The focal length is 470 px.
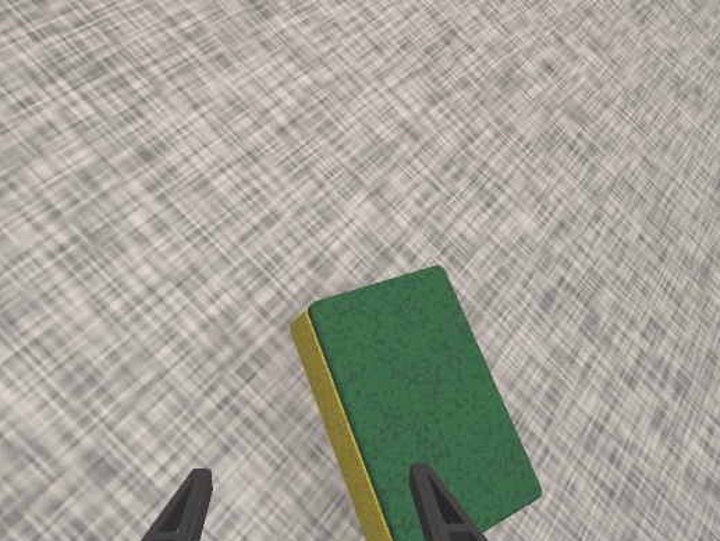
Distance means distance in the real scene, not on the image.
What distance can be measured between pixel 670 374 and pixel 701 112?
0.259 m

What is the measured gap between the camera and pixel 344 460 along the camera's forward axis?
202 mm

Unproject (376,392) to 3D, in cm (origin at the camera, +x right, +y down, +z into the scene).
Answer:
(0.6, 5.0, 19.2)

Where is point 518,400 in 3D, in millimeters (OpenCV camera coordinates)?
(85, 72, 263)

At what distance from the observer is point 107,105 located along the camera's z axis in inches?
9.03

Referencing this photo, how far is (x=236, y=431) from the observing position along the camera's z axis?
19.9 centimetres

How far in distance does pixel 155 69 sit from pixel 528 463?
0.878ft

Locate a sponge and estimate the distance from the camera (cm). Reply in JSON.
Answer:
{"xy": [411, 407], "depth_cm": 19.5}

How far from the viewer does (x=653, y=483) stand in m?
0.279

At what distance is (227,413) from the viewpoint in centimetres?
20.1

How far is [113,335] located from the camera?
193 mm

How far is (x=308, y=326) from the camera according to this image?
0.201 meters

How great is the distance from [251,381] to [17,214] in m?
0.127

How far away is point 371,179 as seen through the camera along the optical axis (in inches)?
10.91

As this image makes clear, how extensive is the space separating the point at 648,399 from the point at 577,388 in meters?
0.054
